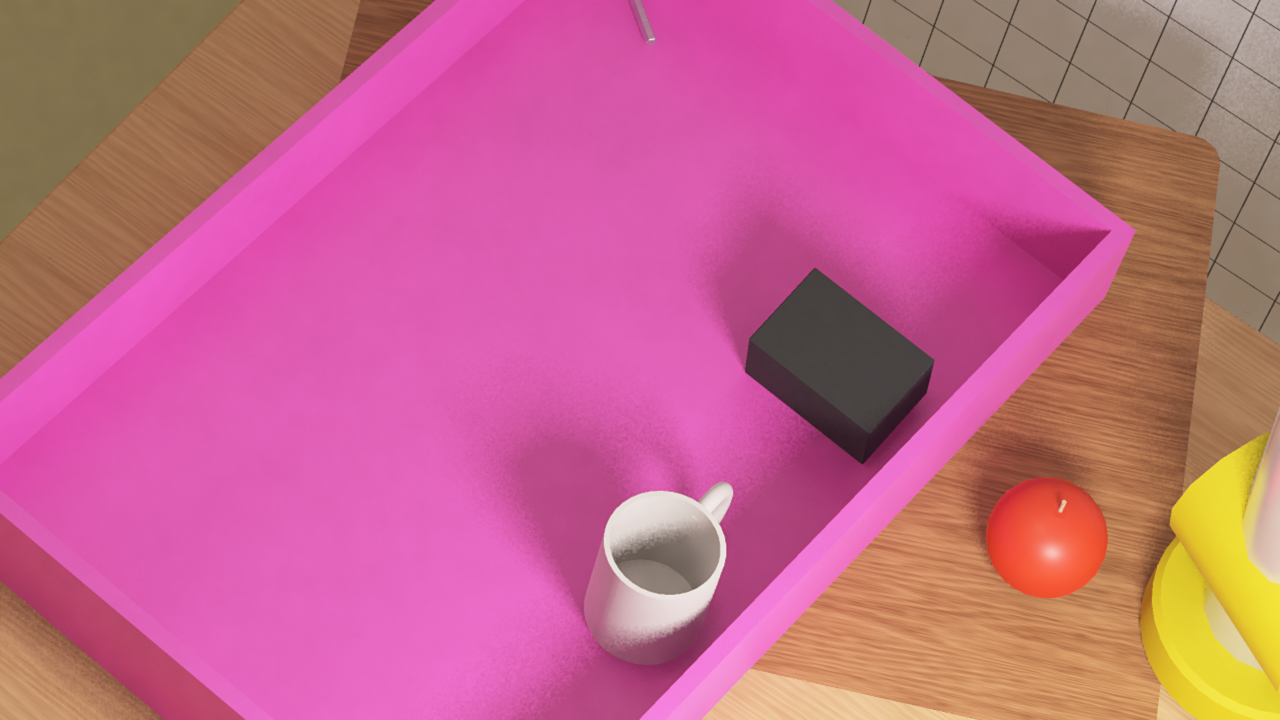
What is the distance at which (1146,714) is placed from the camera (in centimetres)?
239.6

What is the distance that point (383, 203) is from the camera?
2492 mm

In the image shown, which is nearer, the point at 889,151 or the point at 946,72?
the point at 889,151

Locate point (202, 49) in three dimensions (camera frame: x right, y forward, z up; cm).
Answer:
(-26.4, 253.4, 18.7)

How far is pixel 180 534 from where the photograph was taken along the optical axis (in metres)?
2.357

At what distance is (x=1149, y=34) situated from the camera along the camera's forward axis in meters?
2.797

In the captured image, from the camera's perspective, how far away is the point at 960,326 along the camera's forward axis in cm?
251.0

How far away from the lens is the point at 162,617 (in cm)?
232.9

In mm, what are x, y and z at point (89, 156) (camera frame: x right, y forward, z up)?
(-325, 2482, 120)

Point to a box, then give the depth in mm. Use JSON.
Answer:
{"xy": [838, 365], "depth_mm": 2420}

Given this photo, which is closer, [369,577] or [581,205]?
[369,577]

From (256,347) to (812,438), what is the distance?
0.328 metres

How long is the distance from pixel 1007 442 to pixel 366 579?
15.56 inches

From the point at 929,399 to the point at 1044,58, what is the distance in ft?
1.554

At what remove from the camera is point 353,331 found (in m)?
2.443

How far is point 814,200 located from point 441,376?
10.48 inches

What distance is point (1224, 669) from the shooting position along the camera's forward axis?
2.378 metres
